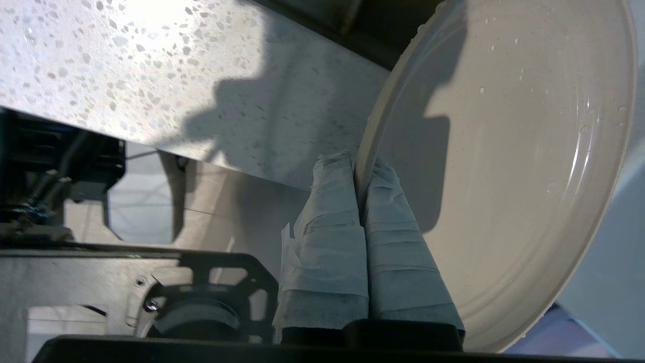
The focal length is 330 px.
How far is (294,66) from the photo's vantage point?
20.1 centimetres

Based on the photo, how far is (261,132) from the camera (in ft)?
0.695

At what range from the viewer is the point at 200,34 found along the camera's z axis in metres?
0.178

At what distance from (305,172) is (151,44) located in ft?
0.387

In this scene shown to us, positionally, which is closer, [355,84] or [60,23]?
[60,23]

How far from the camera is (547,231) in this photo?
8.32 inches

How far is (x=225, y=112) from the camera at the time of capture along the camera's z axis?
0.659 ft

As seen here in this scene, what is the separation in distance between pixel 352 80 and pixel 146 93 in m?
0.125

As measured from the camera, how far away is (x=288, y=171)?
0.739 feet

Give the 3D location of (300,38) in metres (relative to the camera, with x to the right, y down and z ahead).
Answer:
(-0.015, -0.087, 0.194)

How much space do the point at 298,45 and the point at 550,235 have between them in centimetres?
20.3

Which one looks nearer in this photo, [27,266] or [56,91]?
[56,91]

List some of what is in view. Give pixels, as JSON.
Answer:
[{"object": "plate", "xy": [503, 166]}]

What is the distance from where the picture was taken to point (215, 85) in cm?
19.3

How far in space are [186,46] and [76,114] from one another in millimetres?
71

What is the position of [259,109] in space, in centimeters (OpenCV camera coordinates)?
(-4.1, -4.7, 20.6)

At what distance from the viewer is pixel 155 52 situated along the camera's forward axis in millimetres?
176
